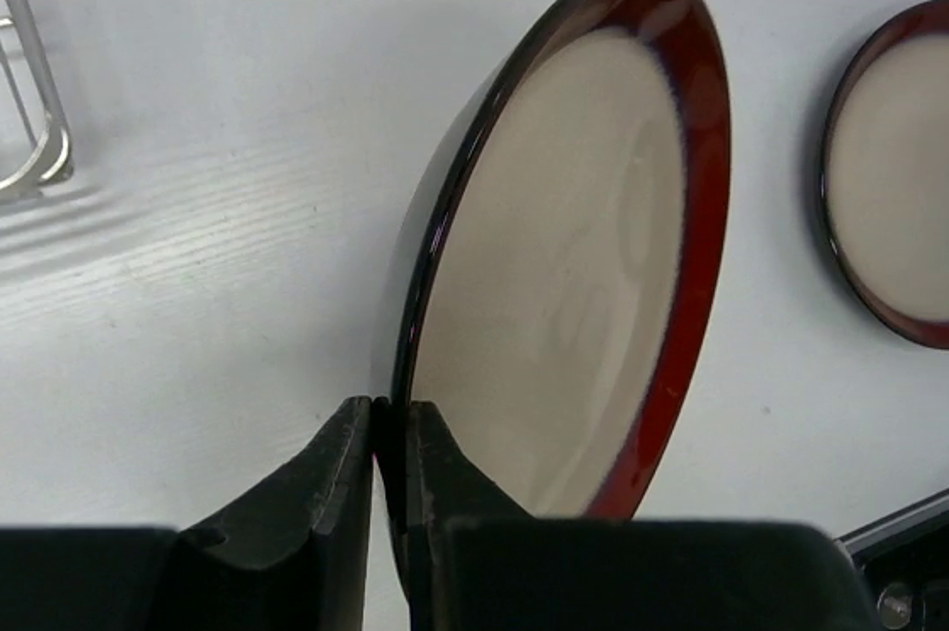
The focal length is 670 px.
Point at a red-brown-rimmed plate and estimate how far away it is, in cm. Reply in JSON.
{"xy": [893, 156], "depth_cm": 39.1}
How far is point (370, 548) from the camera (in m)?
0.33
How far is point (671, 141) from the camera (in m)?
0.23
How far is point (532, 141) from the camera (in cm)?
17.5
